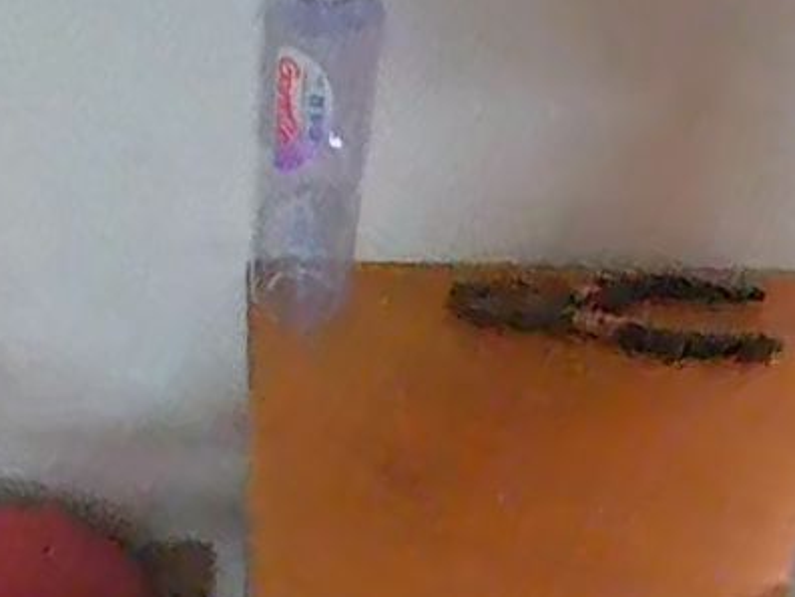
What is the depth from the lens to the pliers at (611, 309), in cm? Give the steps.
Edge pixels: (447, 299), (763, 299)
Physical size across the line of sight ≈ 19.5 cm
Apparent size = 763 - 447 = 316 px
Focal length ≈ 1130 px
Distance = focal length × physical size / apparent size = 1130 × 19.5 / 316 = 69.7 cm
